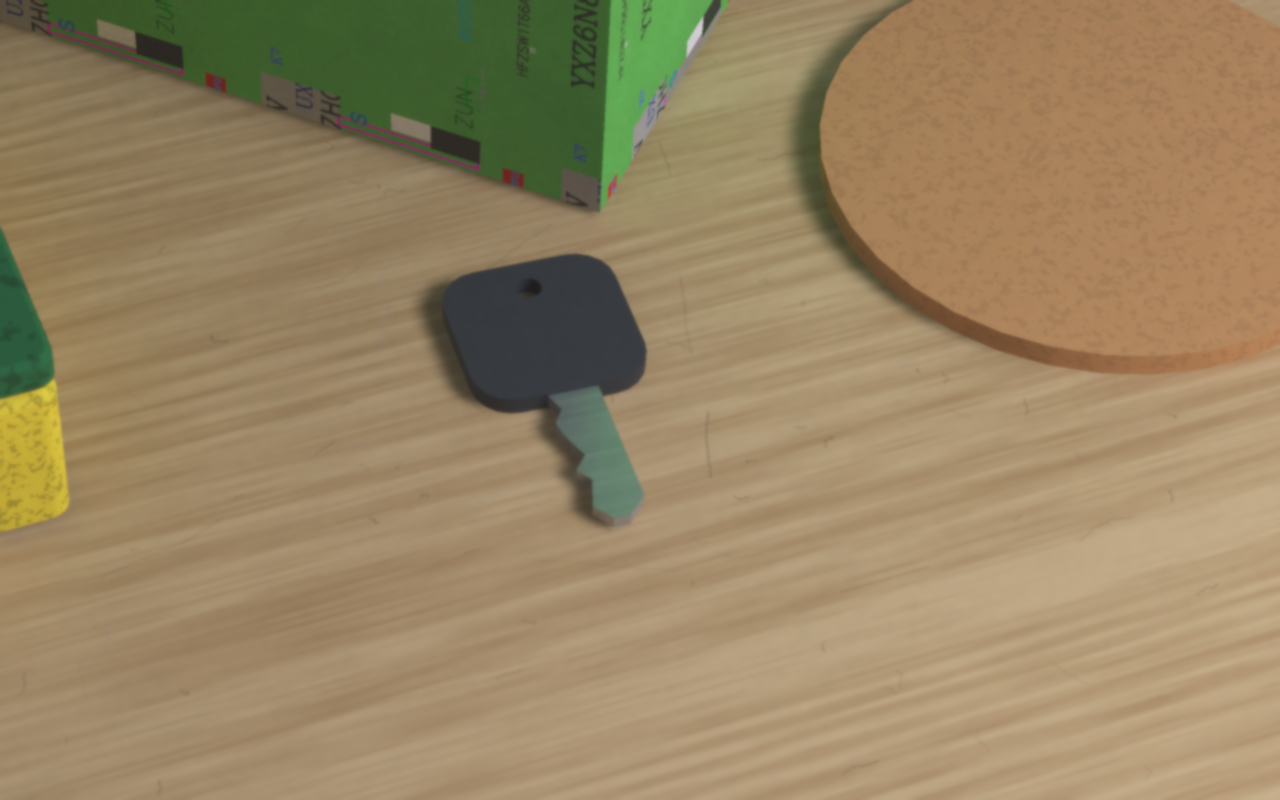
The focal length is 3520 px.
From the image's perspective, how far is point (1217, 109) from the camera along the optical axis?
21.99 inches

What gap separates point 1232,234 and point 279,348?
0.147 metres

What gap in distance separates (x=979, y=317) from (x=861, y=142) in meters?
0.041

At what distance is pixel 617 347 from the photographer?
51.8 centimetres

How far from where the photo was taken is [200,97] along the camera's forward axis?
0.556 metres

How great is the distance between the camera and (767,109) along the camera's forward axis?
0.560 m

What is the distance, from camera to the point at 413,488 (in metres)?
0.502

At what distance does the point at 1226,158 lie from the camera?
1.807ft

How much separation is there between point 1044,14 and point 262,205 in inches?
5.20

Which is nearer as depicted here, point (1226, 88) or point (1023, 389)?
point (1023, 389)

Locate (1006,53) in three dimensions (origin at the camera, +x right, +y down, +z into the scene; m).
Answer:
(0.059, -0.056, 0.565)

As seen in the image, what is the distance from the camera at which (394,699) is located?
0.476 m

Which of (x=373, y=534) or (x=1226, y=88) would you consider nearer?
(x=373, y=534)

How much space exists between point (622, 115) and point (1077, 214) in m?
0.072

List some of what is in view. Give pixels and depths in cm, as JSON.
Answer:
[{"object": "key", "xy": [555, 359], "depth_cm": 51.6}]

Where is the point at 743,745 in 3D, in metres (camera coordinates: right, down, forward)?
(0.014, 0.047, 0.474)

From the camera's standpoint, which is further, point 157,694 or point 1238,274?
point 1238,274

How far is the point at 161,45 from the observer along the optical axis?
554 mm
